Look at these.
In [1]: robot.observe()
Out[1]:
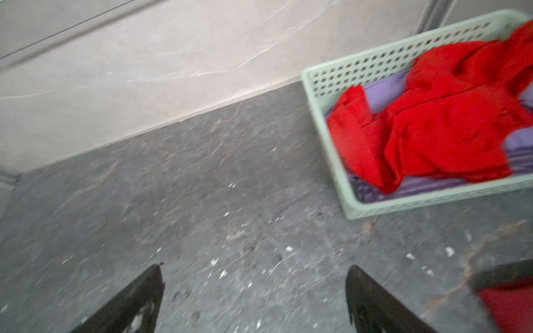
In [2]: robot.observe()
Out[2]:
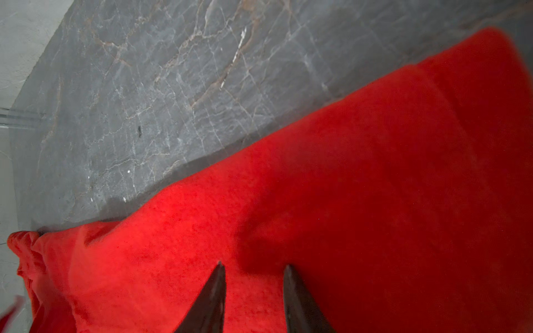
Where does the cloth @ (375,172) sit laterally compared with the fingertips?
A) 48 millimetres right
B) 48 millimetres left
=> A) 48 millimetres right
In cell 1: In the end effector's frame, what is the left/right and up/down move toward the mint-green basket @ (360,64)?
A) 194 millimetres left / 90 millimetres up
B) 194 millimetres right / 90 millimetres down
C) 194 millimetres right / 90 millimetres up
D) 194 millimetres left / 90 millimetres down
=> C) 194 millimetres right / 90 millimetres up
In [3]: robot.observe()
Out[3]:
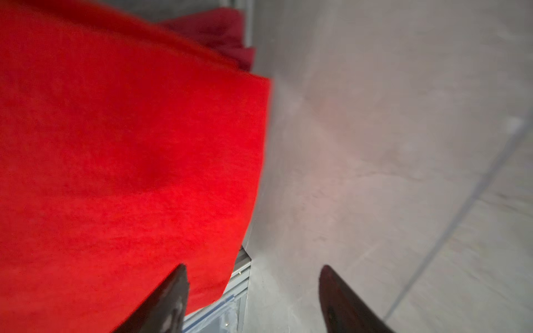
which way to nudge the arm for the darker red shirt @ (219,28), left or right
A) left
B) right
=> A) left
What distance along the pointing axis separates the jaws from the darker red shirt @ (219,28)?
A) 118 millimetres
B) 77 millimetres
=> A) 118 millimetres
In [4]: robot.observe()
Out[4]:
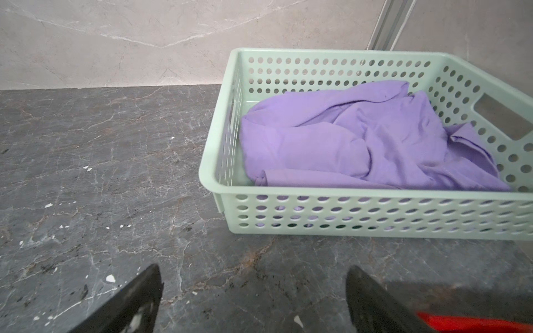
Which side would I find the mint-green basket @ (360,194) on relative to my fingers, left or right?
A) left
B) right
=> B) right
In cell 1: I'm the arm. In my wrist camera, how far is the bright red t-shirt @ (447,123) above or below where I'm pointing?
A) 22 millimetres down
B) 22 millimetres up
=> B) 22 millimetres up
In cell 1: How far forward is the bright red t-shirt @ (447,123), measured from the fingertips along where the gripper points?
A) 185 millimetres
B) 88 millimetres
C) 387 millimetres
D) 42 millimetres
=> A) 185 millimetres
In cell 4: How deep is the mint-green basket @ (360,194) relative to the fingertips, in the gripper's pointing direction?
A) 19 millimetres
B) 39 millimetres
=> B) 39 millimetres
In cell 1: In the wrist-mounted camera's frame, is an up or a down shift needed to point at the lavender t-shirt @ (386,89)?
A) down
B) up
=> B) up
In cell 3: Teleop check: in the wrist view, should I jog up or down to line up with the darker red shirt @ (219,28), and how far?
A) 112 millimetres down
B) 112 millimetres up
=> B) 112 millimetres up
